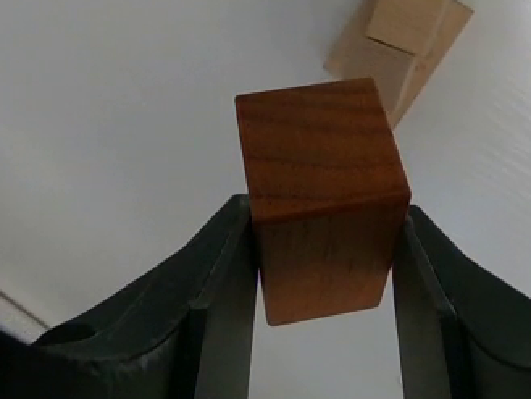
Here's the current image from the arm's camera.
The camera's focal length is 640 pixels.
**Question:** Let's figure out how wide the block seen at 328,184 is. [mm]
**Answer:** 29 millimetres

